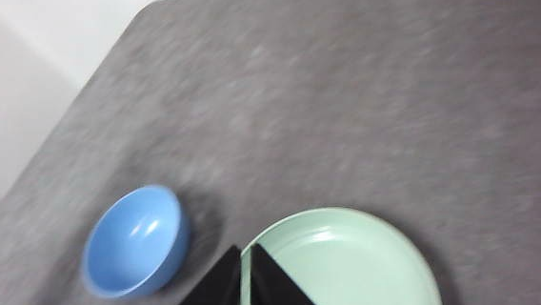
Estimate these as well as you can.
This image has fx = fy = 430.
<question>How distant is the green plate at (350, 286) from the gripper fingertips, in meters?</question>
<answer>0.299 m</answer>
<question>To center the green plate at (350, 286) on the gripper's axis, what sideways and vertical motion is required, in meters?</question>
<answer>right: 0.096 m, then down: 0.180 m</answer>
